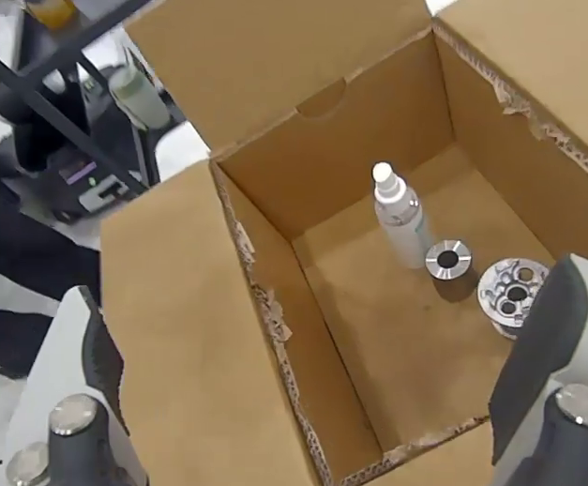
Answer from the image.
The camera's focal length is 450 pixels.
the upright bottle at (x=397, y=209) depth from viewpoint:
36.0 centimeters
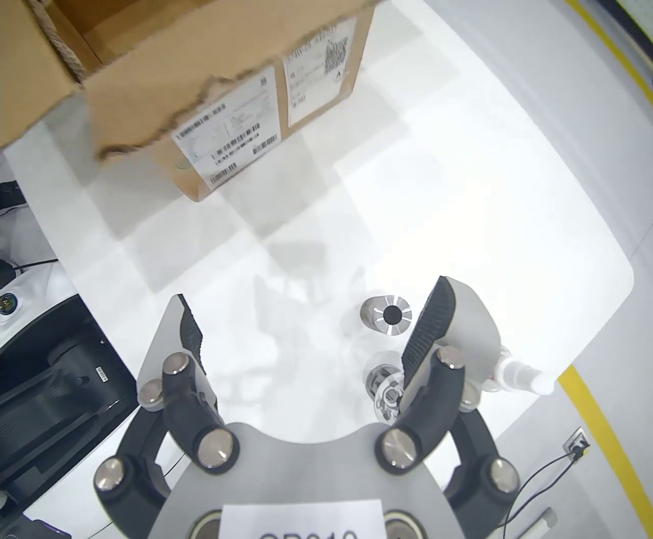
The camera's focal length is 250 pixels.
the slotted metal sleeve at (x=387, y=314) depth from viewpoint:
23.1 centimeters
